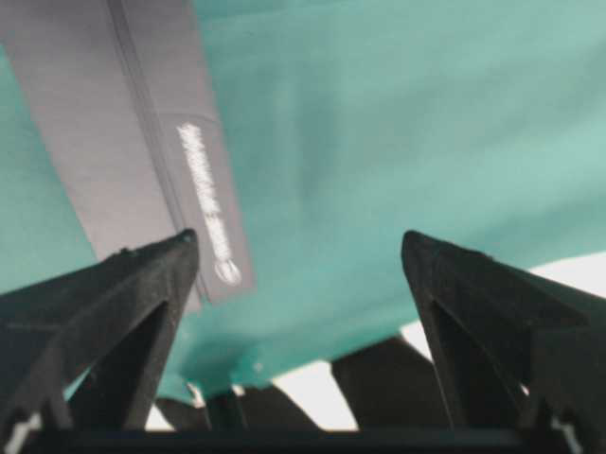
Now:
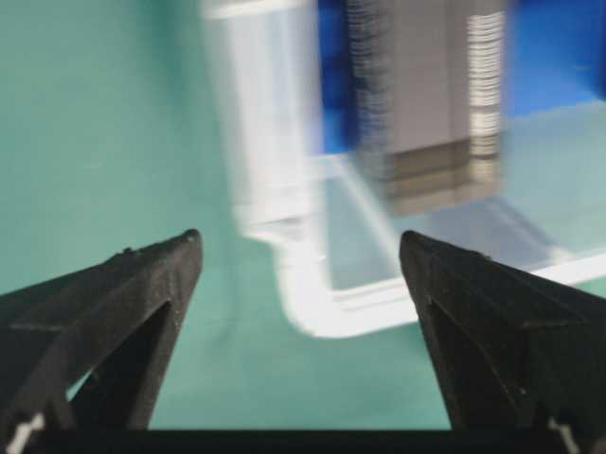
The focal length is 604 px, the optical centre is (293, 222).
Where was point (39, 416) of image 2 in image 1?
on the gripper
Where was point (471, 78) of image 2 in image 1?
out of view
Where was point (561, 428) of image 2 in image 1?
on the gripper
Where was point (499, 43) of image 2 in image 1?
out of view
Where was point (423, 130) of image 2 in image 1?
out of view
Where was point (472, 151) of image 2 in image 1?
out of view
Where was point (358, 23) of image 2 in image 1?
out of view
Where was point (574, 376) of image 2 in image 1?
on the gripper
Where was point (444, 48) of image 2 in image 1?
out of view
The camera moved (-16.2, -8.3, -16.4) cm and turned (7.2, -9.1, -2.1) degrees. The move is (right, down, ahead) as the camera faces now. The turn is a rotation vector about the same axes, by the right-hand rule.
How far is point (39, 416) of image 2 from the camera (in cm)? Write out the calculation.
In image 1: it moves with the camera, so can't triangulate
Depth by eye ~ 8.8 cm
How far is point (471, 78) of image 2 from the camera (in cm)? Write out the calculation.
In image 1: out of view, so can't triangulate
Depth by eye ~ 25.4 cm
